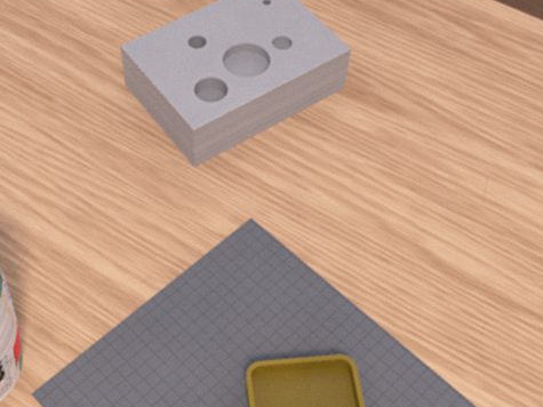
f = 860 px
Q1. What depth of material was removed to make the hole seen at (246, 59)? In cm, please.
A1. 1

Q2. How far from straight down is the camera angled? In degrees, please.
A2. 36

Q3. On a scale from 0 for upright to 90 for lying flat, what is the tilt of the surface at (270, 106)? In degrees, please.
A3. 0

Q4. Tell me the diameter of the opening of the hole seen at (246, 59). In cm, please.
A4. 4

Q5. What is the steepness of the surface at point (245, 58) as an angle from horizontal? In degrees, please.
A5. 0

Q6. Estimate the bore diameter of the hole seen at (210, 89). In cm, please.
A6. 3

